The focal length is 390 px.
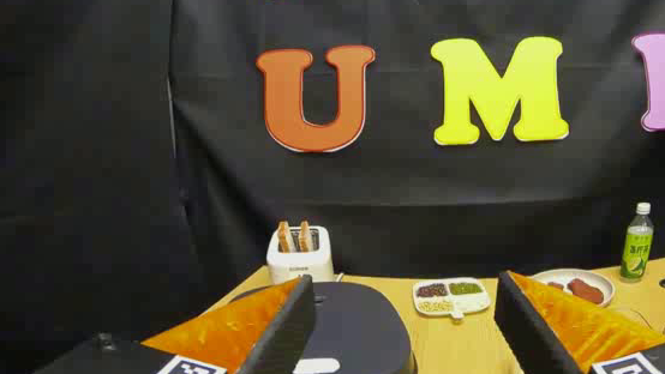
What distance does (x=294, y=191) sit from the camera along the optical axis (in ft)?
3.24

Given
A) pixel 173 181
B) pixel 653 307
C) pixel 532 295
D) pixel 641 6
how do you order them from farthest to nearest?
pixel 173 181
pixel 641 6
pixel 653 307
pixel 532 295

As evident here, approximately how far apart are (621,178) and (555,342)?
928mm

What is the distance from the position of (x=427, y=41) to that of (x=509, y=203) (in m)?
0.50

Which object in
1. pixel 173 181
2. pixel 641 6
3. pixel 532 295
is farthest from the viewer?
pixel 173 181

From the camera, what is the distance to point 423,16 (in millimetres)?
827

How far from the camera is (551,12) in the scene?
732 millimetres

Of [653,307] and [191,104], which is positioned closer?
[653,307]

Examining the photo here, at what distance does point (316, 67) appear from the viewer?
91.8 centimetres

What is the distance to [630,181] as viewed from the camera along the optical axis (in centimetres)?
74.5

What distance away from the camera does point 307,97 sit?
3.074ft

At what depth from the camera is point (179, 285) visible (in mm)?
1058

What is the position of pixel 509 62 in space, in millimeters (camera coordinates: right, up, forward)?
(420, 332, 796)

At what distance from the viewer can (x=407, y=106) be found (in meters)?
0.88

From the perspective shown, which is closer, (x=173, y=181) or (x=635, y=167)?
(x=635, y=167)

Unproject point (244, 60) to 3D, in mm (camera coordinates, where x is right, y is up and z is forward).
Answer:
(-249, 369, 957)

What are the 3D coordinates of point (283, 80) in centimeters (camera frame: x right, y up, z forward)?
(-13.2, 30.1, 94.2)

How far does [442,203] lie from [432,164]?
0.11m

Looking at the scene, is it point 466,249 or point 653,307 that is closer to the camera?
point 653,307

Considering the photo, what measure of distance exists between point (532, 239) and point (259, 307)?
0.91 m

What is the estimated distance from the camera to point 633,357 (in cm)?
6.4

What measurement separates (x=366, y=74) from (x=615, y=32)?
664 mm

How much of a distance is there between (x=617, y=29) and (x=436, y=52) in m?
0.49
